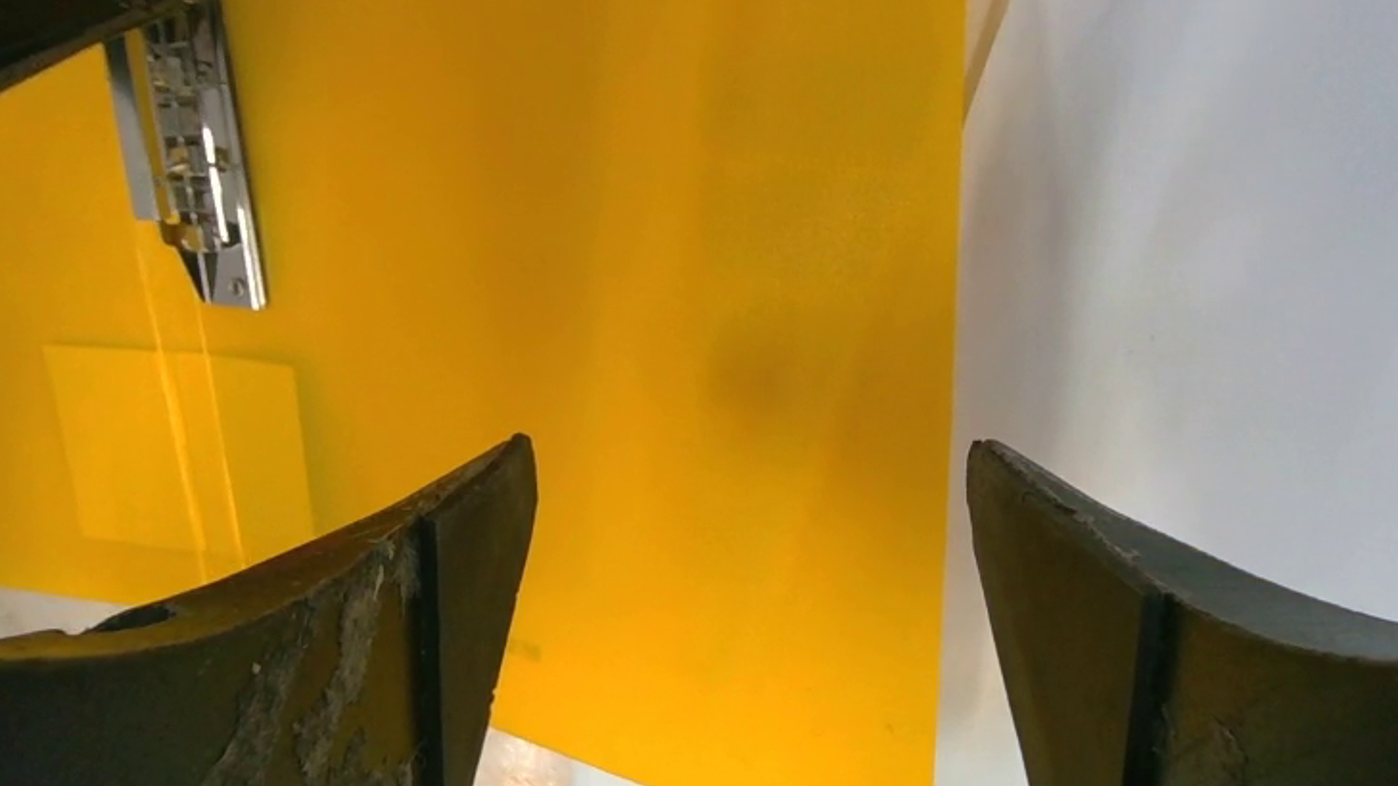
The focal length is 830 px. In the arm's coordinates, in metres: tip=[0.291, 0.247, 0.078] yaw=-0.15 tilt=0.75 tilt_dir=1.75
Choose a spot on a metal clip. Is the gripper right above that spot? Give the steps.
Metal clip: pixel (169, 58)
Where the gripper would land: (823, 387)
Offset right in the image ≈ -0.188 m
Offset up in the image ≈ 0.085 m
Image right, in the arm's axes = (cos(yaw), sin(yaw)) = (cos(-0.15), sin(-0.15)) = (0.989, -0.149)
Image up, in the arm's axes = (-sin(yaw), cos(yaw)) = (0.149, 0.989)
Move = offset right · image right + offset up · image up = -0.188 · (0.989, -0.149) + 0.085 · (0.149, 0.989) = (-0.173, 0.112) m
New position = tip + move = (0.291, 0.247) + (-0.173, 0.112) = (0.118, 0.359) m
Distance to move = √((-0.173)² + 0.112²) = 0.206 m
Lined up (within 0.02 m)? 0.206 ≥ 0.02, so no
